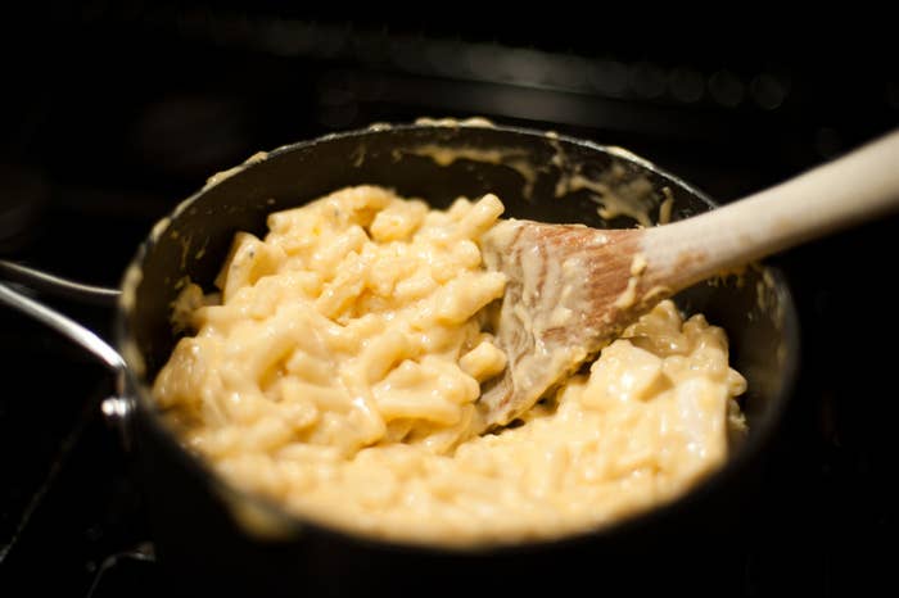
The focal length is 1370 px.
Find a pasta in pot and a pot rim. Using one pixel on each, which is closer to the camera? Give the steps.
Pasta in pot: at (410, 371), depth ≈ 40.0 cm
Pot rim: at (418, 547), depth ≈ 30.1 cm
Comparison: 30.1 < 40.0
Closer: pot rim
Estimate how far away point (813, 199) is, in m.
0.357
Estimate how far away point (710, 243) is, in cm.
37.8
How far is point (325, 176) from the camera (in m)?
0.438
